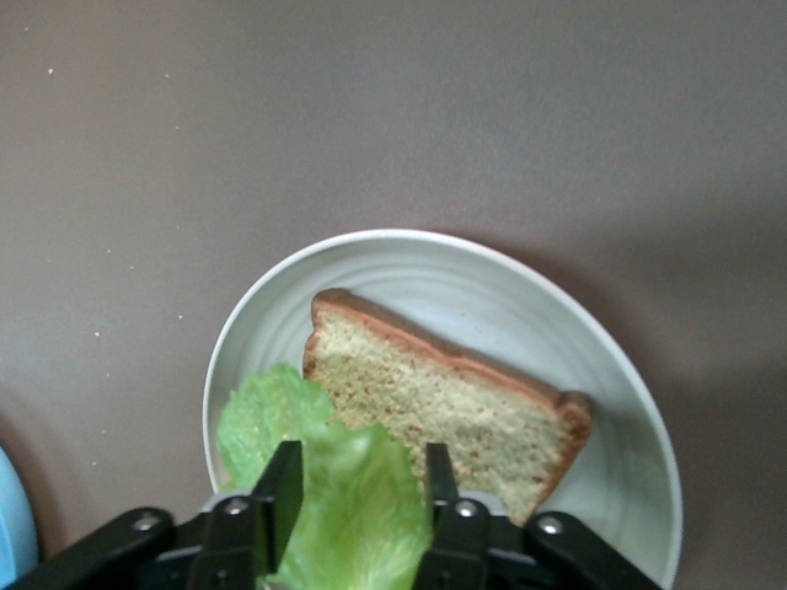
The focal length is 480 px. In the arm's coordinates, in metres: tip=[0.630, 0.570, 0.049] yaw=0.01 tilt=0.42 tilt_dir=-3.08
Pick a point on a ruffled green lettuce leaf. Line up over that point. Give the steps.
Ruffled green lettuce leaf: at (351, 493)
Spot straight below the gripper: (365, 470)
Gap right in the image ≈ 0.002 m
Gap up in the image ≈ -0.001 m
Image right, in the arm's axes = (cos(yaw), sin(yaw)) = (cos(0.01), sin(0.01)) = (1.000, 0.010)
Image up, in the arm's axes = (-sin(yaw), cos(yaw)) = (-0.010, 1.000)
Move = gap right × image right + gap up × image up = 0.002 × (1.000, 0.010) + (-0.001) × (-0.010, 1.000) = (0.002, -0.001) m
Goal = tip + move = (0.630, 0.570) + (0.002, -0.001) = (0.632, 0.569) m
Distance to move = √(0.002² + (-0.001)²) = 0.002 m
Lined up before the move (within 0.02 m)? 0.002 < 0.02, so yes
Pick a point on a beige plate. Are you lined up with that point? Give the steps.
Beige plate: at (615, 357)
Spot straight below the gripper: (365, 470)
Gap right in the image ≈ 0.077 m
Gap up in the image ≈ 0.040 m
Image right, in the arm's axes = (cos(yaw), sin(yaw)) = (cos(0.01), sin(0.01)) = (1.000, 0.010)
Image up, in the arm's axes = (-sin(yaw), cos(yaw)) = (-0.010, 1.000)
Move = gap right × image right + gap up × image up = 0.077 × (1.000, 0.010) + 0.040 × (-0.010, 1.000) = (0.077, 0.041) m
Goal = tip + move = (0.630, 0.570) + (0.077, 0.041) = (0.707, 0.611) m
Distance to move = √(0.077² + 0.041²) = 0.087 m
Lined up (within 0.02 m)? 0.087 ≥ 0.02, so no
